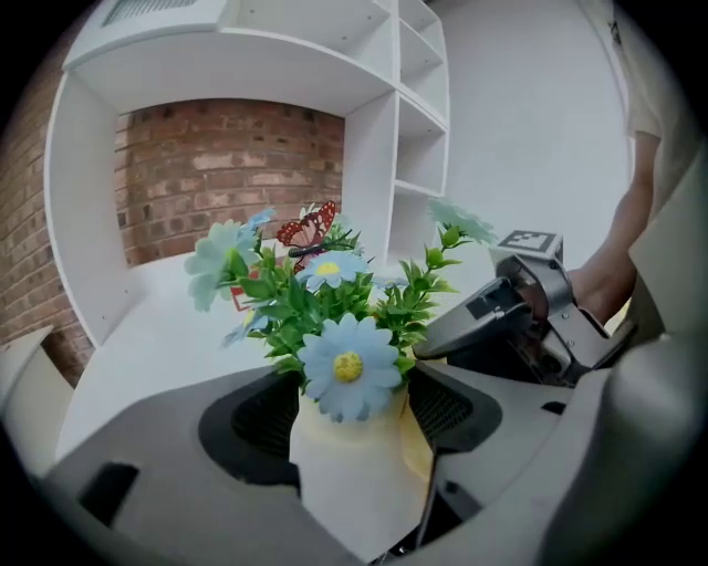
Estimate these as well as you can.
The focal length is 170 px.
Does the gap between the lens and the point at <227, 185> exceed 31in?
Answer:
No.
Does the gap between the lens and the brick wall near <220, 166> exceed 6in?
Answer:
Yes.
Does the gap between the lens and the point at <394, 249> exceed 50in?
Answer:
No.
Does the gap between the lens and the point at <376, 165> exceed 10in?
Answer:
Yes.
